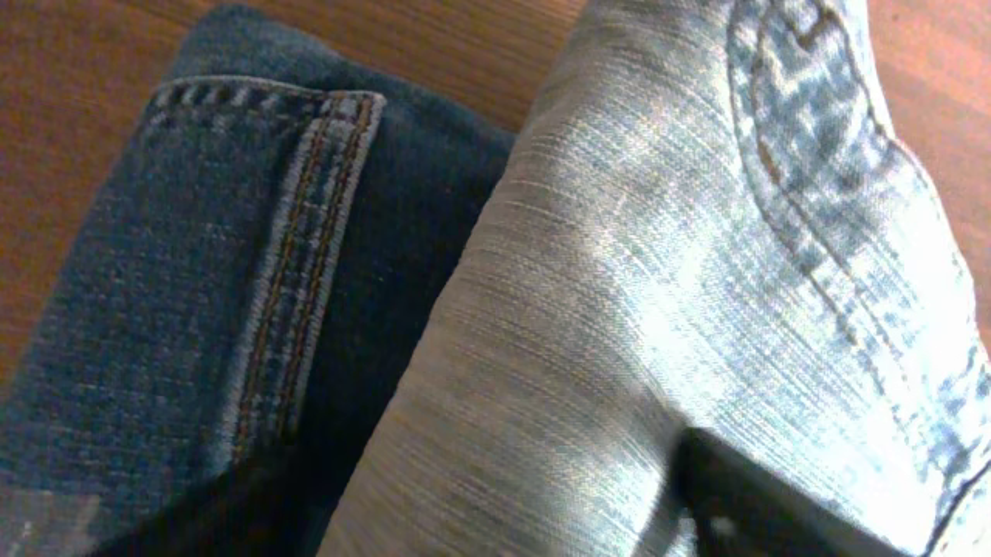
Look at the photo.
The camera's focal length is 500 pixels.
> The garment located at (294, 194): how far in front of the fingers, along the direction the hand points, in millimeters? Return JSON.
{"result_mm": 29}
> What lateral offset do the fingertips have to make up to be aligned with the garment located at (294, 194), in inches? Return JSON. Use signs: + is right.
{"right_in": -1.6}
